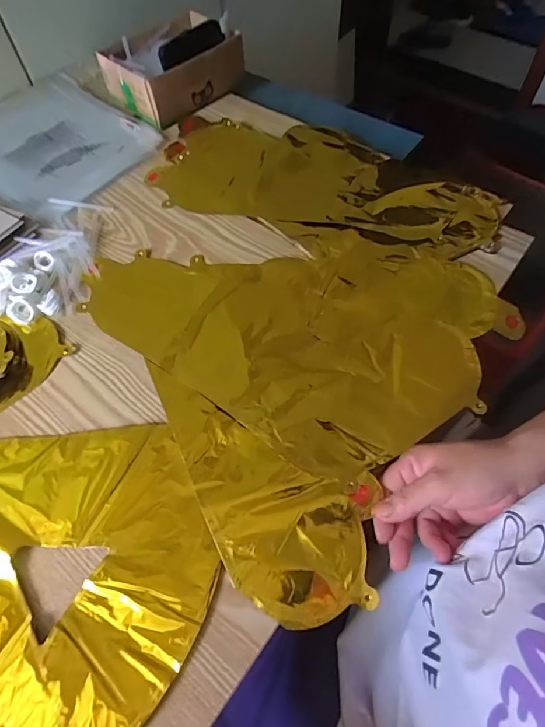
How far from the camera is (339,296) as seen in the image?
19.16 inches

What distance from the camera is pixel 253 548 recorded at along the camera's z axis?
347 millimetres

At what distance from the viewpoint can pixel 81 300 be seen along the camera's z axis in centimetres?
49.5

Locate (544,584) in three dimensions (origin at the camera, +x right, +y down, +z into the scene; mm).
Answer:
(151, 123, 242)

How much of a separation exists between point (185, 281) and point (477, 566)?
0.392 m

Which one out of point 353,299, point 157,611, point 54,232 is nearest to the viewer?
point 157,611

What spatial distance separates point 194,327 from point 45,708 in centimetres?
32.7

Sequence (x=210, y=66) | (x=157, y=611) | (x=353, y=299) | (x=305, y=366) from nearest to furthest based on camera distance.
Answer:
(x=157, y=611), (x=305, y=366), (x=353, y=299), (x=210, y=66)

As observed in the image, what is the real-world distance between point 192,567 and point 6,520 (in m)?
0.165

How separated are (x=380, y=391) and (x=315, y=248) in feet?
0.644

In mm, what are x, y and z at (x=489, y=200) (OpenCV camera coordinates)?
(288, -217, 582)

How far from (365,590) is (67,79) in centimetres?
90.4

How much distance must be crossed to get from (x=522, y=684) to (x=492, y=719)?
0.096 ft

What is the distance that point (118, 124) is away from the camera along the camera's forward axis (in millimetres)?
662

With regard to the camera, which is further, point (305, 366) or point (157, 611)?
point (305, 366)

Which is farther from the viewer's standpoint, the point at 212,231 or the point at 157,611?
the point at 212,231

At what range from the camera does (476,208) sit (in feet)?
1.848

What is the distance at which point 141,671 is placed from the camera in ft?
1.015

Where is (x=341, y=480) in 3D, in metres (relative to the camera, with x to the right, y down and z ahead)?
(0.057, 0.097, 0.364)

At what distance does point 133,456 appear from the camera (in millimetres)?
392

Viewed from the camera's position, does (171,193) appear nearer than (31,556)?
No

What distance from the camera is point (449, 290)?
1.607 feet

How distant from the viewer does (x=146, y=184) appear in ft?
1.979
